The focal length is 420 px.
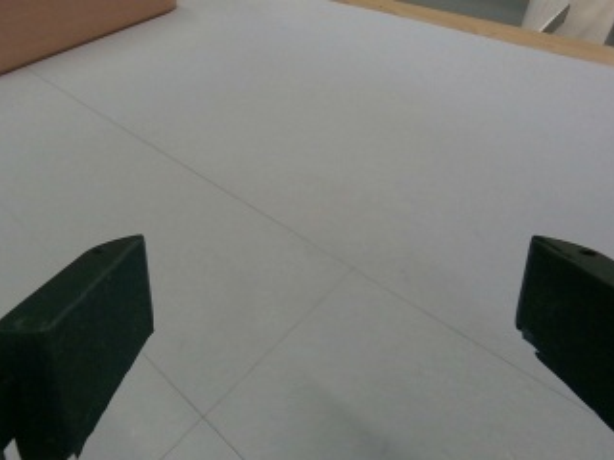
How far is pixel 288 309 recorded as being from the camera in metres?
0.186

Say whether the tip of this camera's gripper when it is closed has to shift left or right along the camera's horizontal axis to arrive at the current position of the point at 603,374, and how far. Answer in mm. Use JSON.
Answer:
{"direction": "right", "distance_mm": 47}

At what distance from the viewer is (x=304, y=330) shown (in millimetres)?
178

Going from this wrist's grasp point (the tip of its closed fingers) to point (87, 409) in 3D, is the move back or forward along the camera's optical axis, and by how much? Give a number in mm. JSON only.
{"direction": "back", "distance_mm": 43}

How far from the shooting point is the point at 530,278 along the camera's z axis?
0.090 metres

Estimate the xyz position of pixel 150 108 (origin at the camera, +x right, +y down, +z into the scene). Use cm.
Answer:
(-11.9, -9.2, 31.1)

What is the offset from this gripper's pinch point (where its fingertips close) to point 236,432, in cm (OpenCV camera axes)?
(-3.1, 6.5, 3.6)

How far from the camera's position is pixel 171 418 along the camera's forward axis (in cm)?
15.2

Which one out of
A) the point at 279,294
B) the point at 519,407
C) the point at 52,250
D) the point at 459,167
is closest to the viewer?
the point at 519,407

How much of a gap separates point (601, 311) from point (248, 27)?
424mm

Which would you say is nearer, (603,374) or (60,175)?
(603,374)

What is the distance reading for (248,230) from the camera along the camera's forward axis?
0.221 m

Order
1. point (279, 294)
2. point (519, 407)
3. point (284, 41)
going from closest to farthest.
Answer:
point (519, 407), point (279, 294), point (284, 41)

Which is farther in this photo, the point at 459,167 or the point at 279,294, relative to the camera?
the point at 459,167

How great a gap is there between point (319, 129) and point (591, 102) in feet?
0.645

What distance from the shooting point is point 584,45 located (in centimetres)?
41.8

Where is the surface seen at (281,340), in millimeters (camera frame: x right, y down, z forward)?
(-11, 47, 176)

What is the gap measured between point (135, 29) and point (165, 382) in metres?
0.391

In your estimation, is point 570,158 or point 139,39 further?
point 139,39

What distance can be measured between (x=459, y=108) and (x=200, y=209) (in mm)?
197

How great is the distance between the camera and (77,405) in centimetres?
6.6

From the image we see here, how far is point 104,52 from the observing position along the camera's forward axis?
1.257ft

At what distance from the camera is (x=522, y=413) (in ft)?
0.501

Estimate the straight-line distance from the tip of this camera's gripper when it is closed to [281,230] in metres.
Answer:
0.110

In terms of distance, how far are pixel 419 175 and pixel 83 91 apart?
0.276 metres

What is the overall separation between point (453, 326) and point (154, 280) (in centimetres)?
13.8

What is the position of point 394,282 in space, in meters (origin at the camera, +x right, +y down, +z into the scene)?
(0.040, 0.025, 0.195)
